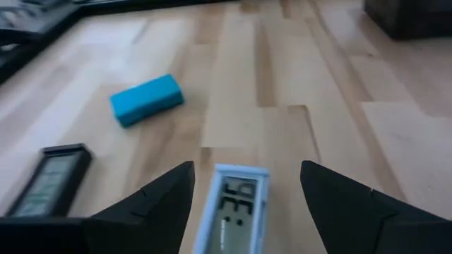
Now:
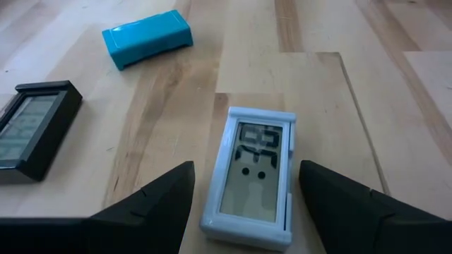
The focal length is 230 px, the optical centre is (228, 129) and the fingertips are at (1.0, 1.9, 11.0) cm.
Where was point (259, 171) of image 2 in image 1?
[238, 219]
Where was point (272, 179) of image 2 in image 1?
[248, 226]
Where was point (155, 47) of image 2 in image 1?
[153, 108]
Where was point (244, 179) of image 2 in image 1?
[226, 226]
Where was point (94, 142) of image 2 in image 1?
[102, 195]
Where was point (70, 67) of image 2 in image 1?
[81, 128]
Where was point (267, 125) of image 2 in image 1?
[245, 178]
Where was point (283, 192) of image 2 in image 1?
[255, 238]
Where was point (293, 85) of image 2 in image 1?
[268, 138]
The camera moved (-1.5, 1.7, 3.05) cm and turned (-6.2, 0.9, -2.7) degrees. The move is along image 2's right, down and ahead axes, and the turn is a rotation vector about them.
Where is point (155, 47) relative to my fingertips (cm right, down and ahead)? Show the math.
Match in image 1: (153, 108)
Lens distortion: small
Without the rotation = (153, 108) rotated by (6.2, -0.9, 2.7) degrees = (149, 79)
Disparity in y = 79 - 47 = 32 px
Pixels from centre = 79 - 129 = -50 px
Depth = (focal length · move down - pixels from centre · move ahead) / disparity = (230 · 1.7 - (-50) · 3.05) / 32 = (391 - (-152.5)) / 32 = 543.5 / 32 = 17.0 cm
Right of the camera = (x - centre x) · depth / focal length = (155 - 228) · 17.0 / 230 = -5.4 cm
Down from the camera = (y - centre y) · depth / focal length = (47 - 129) · 17.0 / 230 = -6.1 cm
From the fingertips = (right, down, depth) - fingertips = (-5.4, -6.1, 17.0) - (1.0, 1.9, 11.0) = (-6.4, -8.0, 6.0) cm
Between the fingers? no
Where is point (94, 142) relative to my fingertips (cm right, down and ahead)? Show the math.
Match in image 1: (102, 195)
Lens distortion: small
Without the rotation = (102, 195) rotated by (6.2, -0.9, 2.7) degrees = (98, 163)
Disparity in y = 163 - 142 = 21 px
Pixels from centre = 163 - 129 = 34 px
Depth = (focal length · move down - pixels from centre · move ahead) / disparity = (230 · 1.7 - 34 · 3.05) / 21 = (391 - 103.7) / 21 = 287.3 / 21 = 13.7 cm
Right of the camera = (x - centre x) · depth / focal length = (94 - 228) · 13.7 / 230 = -8.0 cm
Down from the camera = (y - centre y) · depth / focal length = (142 - 129) · 13.7 / 230 = 0.8 cm
From the fingertips = (right, down, depth) - fingertips = (-8.0, 0.8, 13.7) - (1.0, 1.9, 11.0) = (-9.0, -1.1, 2.7) cm
Between the fingers? no
